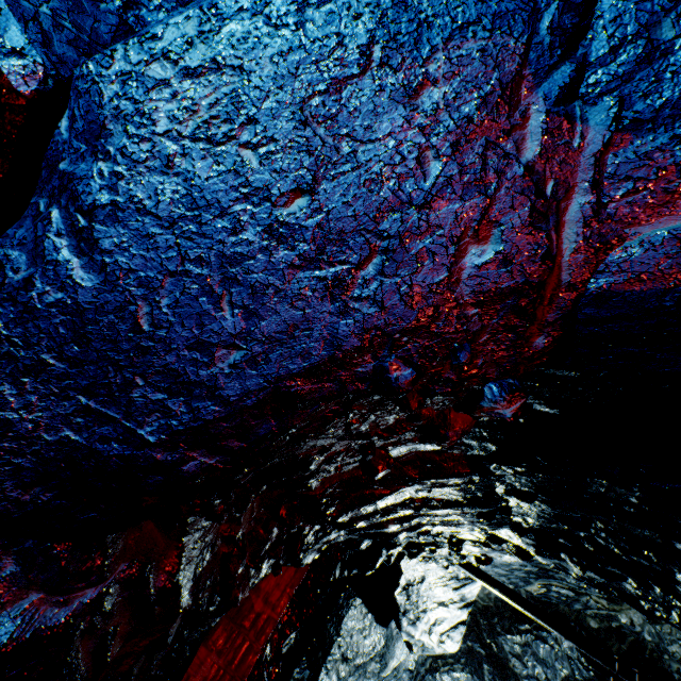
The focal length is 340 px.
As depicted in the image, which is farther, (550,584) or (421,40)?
(550,584)

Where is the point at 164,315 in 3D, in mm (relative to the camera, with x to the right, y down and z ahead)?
(-767, -109, 1482)

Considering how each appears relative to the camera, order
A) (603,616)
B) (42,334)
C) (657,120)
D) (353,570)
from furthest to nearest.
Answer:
1. (603,616)
2. (353,570)
3. (42,334)
4. (657,120)

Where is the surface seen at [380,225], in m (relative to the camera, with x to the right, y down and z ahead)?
(0.16, -0.46, 1.37)

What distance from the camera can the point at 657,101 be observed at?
125 centimetres

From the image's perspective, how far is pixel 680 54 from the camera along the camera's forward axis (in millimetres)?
1188

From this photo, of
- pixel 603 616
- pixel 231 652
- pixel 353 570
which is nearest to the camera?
pixel 231 652

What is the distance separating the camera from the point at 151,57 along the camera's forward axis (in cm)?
121

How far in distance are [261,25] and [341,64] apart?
1.00ft

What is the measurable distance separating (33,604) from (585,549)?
457 cm

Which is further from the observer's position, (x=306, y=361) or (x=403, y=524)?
(x=403, y=524)

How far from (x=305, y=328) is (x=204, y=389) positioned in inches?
21.8

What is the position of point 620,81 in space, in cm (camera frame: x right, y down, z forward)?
(104, -96, 126)

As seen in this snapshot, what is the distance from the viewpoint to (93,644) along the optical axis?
2070 millimetres

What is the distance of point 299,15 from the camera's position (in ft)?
3.84

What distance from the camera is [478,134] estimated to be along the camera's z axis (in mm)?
1285

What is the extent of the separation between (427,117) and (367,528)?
398 cm

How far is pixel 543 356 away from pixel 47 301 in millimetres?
2323

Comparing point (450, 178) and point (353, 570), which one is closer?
point (450, 178)

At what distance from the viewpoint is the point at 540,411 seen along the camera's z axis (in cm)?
260

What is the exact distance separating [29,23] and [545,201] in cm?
233

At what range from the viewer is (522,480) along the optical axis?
3045mm

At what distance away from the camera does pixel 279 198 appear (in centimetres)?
135
